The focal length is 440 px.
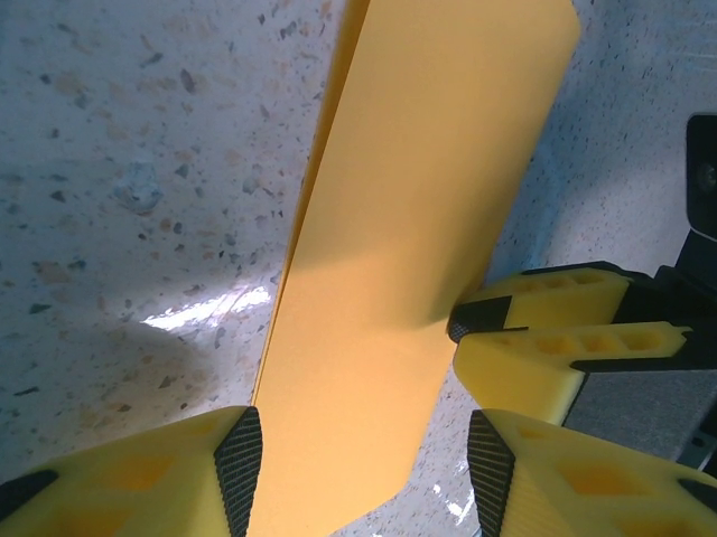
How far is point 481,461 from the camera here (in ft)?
0.277

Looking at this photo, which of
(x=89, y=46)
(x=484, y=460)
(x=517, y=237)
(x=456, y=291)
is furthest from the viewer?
(x=517, y=237)

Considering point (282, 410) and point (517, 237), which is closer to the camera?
point (282, 410)

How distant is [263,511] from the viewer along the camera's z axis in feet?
0.427

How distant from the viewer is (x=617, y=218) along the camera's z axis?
289mm

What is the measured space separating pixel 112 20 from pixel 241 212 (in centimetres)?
3.8

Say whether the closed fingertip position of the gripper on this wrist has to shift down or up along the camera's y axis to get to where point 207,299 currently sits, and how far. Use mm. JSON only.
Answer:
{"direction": "up", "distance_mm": 28}

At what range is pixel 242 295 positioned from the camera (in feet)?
0.315

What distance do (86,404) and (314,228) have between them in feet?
0.190

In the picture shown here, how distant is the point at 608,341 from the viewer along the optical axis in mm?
127

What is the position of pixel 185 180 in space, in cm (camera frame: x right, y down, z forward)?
(-3.1, -1.6, 7.8)

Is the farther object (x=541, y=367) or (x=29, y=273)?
(x=541, y=367)

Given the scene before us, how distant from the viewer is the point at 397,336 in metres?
0.146

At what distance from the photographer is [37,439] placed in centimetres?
7.6

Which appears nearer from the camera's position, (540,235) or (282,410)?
(282,410)

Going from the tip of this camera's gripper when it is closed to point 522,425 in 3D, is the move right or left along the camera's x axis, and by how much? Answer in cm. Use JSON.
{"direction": "right", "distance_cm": 2.9}

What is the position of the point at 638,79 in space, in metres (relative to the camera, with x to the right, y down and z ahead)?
(0.143, -0.096, 0.221)

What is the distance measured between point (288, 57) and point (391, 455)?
0.151 m

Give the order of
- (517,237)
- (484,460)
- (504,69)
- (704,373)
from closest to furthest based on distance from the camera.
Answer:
(484,460), (704,373), (504,69), (517,237)

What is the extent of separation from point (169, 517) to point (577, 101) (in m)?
0.197

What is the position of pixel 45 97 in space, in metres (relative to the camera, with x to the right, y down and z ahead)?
(-0.044, -0.024, 0.060)

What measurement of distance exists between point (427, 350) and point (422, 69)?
99 mm

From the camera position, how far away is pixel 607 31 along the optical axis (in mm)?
177

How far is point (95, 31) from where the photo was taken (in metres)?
0.061

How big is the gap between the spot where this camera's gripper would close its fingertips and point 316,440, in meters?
0.049

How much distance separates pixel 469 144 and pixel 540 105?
1.73 inches

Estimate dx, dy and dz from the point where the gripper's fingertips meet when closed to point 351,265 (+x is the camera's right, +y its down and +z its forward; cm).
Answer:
(-0.3, -3.5, 2.5)
